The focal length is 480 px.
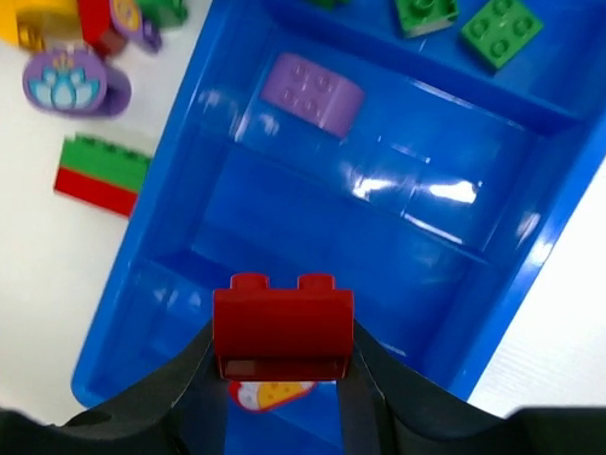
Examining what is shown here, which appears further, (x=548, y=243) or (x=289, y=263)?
(x=289, y=263)

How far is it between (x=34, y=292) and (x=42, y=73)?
0.542ft

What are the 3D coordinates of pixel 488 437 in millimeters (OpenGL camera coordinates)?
(16, -18, -41)

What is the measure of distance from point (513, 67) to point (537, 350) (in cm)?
17.6

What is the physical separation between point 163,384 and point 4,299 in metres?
0.353

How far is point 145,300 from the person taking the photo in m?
0.301

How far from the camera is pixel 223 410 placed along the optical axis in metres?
0.121

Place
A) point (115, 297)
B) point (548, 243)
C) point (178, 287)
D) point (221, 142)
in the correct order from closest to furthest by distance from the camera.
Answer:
point (548, 243), point (115, 297), point (221, 142), point (178, 287)

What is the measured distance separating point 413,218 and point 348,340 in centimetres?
20.5

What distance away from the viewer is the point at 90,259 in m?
0.354

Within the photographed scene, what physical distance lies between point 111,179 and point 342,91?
16.0cm

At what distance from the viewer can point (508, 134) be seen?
294mm

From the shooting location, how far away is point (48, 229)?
0.359m

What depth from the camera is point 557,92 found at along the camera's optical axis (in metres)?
0.285

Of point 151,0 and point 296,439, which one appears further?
point 296,439

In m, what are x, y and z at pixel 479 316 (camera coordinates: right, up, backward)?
(0.089, -0.045, -0.239)

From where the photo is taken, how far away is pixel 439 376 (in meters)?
0.256

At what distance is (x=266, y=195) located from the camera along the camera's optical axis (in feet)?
1.063

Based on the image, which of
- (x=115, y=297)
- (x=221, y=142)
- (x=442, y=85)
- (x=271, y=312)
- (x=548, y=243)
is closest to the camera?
(x=271, y=312)

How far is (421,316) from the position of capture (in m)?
0.310

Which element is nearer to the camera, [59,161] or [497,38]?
[497,38]

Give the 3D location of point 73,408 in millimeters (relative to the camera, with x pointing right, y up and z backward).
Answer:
(-184, -145, -366)

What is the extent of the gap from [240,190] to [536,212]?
0.602 feet
